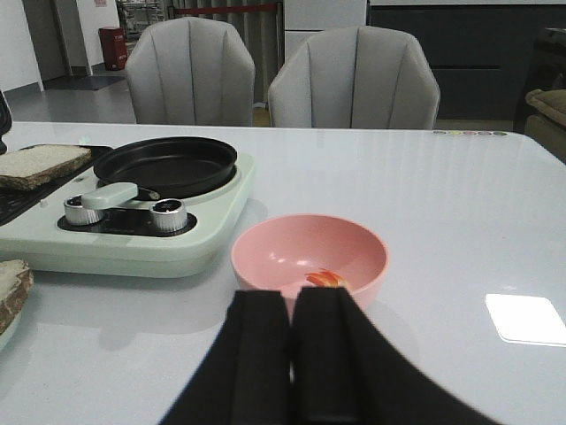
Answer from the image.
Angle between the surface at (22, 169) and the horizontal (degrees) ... 3
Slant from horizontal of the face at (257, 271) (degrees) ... 62
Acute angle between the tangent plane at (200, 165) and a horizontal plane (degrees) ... 4
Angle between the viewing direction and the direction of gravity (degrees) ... 63
